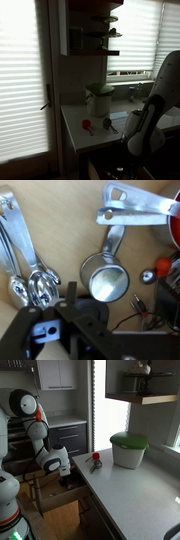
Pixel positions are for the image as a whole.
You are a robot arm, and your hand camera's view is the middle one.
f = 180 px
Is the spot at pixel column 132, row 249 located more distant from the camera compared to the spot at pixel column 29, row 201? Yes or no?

Yes.

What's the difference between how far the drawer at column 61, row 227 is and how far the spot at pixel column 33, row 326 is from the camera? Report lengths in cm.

10.1

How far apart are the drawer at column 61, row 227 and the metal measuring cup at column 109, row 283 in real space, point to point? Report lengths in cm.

8.1

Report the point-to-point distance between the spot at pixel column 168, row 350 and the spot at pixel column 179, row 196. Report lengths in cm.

15.3

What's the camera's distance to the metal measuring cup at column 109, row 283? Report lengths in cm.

20.3

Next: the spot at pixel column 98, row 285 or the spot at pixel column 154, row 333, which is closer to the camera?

spot at pixel column 154, row 333

